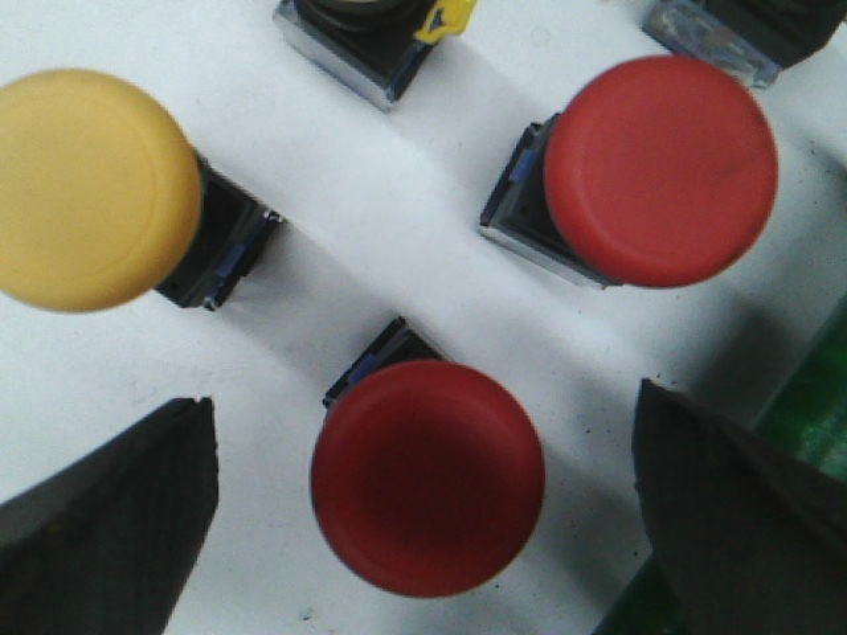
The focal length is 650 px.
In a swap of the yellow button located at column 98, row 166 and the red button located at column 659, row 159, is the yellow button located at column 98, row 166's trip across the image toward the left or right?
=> right
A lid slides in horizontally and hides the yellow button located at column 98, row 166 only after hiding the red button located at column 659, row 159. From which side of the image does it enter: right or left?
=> right
